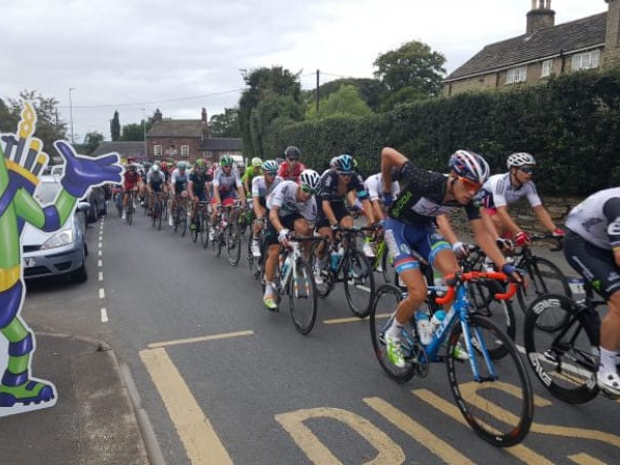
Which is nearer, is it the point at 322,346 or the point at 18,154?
the point at 18,154

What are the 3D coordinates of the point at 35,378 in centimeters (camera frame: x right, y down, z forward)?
(-225, 120, 440)

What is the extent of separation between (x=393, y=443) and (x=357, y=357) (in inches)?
67.4

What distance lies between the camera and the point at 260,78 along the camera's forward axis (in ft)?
164

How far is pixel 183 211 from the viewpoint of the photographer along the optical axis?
15.3m

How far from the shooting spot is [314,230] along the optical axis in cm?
777

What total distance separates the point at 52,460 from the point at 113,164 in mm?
2308

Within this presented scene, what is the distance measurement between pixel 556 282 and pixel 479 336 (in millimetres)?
3140

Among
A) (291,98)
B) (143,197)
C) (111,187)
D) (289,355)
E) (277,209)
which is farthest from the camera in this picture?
(291,98)

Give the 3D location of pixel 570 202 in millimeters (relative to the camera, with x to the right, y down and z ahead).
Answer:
(5433, -618, 11718)

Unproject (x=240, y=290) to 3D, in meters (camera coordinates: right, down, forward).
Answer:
(-1.09, 0.90, 8.54)

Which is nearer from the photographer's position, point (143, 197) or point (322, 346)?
point (322, 346)

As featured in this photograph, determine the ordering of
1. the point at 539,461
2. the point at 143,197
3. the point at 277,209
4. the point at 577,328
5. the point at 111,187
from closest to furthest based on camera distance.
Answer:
1. the point at 539,461
2. the point at 577,328
3. the point at 277,209
4. the point at 143,197
5. the point at 111,187

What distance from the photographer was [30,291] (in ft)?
27.8

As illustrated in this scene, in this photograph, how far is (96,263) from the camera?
10.8 meters

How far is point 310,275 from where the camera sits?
6.07 meters

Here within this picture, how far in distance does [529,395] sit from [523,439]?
1.62 ft

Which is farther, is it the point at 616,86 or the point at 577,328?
the point at 616,86

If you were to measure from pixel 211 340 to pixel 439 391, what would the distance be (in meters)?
2.58

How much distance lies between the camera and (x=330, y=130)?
21.7 m

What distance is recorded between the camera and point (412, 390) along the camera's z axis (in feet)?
15.2

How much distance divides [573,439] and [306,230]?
4284 mm

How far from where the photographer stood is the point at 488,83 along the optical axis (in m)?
36.7
